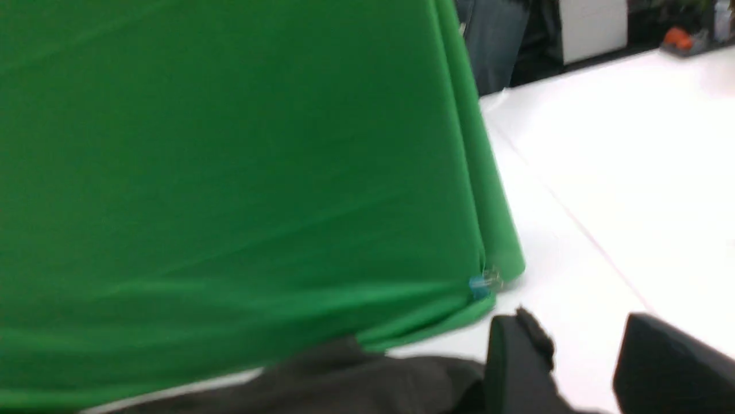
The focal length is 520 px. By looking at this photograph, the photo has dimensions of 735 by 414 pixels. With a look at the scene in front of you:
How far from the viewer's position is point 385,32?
0.48m

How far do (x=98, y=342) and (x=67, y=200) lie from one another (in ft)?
0.66

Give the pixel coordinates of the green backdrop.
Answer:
(229,172)

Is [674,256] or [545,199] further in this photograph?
[545,199]

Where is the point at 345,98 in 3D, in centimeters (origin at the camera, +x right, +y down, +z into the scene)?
(-3.1, -11.7, 51.3)

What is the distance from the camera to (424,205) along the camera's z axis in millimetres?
584

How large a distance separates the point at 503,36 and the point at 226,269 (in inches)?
36.91

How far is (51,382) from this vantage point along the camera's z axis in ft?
2.22

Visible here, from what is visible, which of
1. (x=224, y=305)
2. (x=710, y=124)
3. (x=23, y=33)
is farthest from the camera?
(x=710, y=124)

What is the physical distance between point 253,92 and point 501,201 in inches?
12.09

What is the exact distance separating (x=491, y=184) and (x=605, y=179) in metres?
0.34

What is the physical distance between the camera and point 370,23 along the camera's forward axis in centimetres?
47.5

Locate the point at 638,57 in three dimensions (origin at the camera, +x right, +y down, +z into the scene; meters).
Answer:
(0.612, -0.374, 1.231)

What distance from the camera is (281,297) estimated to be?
636 mm

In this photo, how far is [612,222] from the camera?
0.75 meters

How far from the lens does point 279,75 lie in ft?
1.62

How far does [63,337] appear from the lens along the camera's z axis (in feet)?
2.10

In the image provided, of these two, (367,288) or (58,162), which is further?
(367,288)
